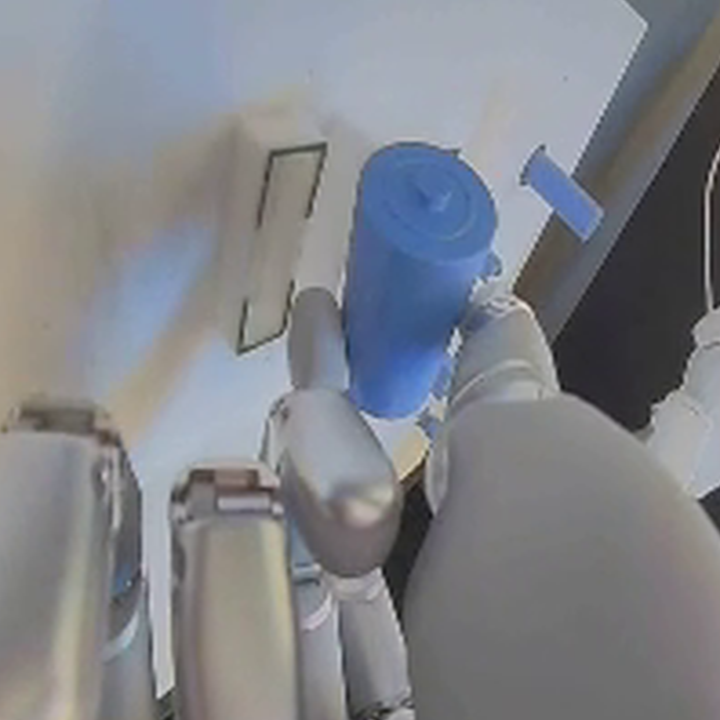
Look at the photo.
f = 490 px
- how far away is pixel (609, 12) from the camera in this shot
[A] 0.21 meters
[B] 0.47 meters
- A
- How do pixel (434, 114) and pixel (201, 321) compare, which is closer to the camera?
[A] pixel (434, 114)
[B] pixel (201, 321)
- B
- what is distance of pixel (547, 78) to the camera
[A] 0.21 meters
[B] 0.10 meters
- A
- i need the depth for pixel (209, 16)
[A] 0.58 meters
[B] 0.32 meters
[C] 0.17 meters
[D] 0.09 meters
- D
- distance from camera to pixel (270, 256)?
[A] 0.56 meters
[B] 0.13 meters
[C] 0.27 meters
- B
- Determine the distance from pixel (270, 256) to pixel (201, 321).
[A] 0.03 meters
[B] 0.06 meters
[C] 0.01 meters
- A
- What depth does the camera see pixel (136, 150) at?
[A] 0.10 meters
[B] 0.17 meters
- A
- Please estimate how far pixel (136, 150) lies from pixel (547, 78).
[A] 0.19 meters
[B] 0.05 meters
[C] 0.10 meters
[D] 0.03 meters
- A
